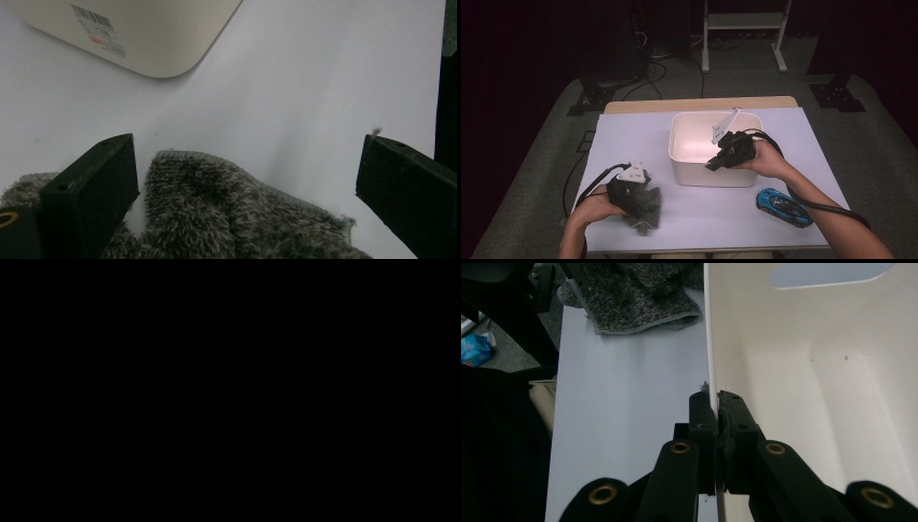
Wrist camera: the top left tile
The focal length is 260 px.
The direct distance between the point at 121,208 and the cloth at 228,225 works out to 5.0 cm.
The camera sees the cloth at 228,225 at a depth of 11.5 cm.
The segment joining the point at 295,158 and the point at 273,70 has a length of 7.1 cm.
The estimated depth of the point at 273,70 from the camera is 20.4 cm.
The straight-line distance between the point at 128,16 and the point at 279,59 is 11.9 cm.
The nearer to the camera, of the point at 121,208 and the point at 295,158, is the point at 121,208.
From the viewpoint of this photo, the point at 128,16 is 13.3 cm away.
